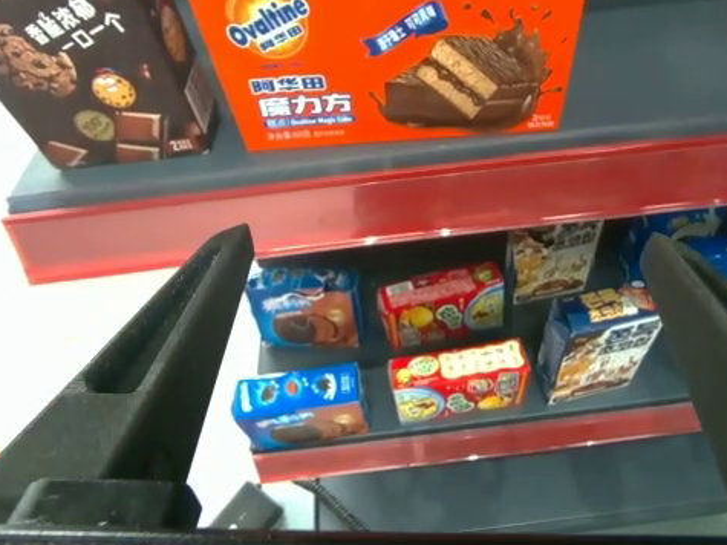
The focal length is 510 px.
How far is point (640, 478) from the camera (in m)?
0.89
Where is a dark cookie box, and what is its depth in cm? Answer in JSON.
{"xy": [78, 71], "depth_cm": 24.9}
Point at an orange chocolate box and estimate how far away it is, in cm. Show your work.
Location: (394, 63)
Edges: (218, 71), (570, 71)
Size in pixels = 570 - 218 = 352 px
True size ≈ 18.1 cm
Distance from the camera = focal length * true size / size in pixels = 510 * 18.1 / 352 = 26.2 cm
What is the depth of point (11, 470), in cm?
6.6
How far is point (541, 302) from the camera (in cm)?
71.9
